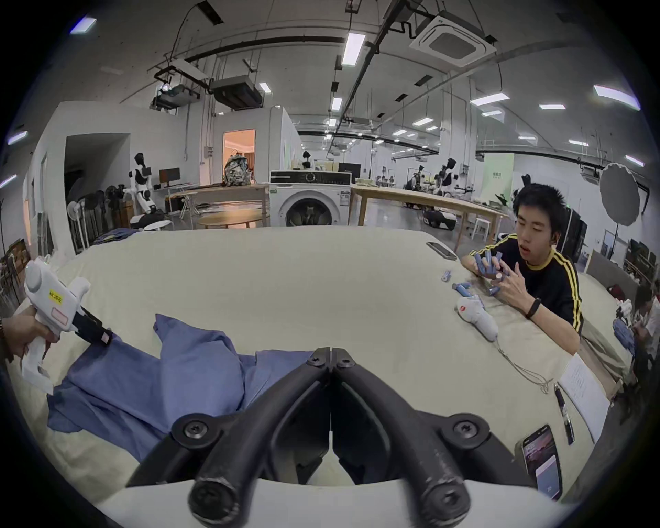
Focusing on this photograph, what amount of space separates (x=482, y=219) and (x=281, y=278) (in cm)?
418.3

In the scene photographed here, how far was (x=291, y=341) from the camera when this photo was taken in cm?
30.6

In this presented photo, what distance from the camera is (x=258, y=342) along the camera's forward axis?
29.5cm

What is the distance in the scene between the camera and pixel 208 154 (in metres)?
4.82

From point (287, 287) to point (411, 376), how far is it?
0.32 m

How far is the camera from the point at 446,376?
0.24m

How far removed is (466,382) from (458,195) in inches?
172.89

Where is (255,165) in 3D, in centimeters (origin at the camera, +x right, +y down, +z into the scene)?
(-235.9, -313.3, 544.6)

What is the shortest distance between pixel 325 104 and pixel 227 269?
8.61 metres

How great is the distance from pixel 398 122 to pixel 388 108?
0.85 meters

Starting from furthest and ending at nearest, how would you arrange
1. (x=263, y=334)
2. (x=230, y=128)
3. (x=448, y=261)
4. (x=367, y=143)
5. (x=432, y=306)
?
(x=367, y=143) → (x=230, y=128) → (x=448, y=261) → (x=432, y=306) → (x=263, y=334)

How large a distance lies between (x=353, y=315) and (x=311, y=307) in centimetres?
8.8

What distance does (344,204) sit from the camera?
4.562 ft

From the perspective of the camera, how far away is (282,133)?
5.31 m

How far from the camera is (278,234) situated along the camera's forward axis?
0.82 meters

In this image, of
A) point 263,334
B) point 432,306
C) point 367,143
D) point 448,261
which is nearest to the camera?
point 263,334

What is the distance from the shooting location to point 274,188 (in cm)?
129.7

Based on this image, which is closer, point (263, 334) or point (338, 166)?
point (263, 334)

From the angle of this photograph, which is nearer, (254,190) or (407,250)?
(407,250)

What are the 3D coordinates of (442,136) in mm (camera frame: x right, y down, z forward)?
(3809, -4311, 4945)

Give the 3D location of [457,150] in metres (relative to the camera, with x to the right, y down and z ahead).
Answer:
(4.105, -3.655, 4.704)

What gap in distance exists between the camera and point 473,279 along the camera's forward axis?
0.53 meters
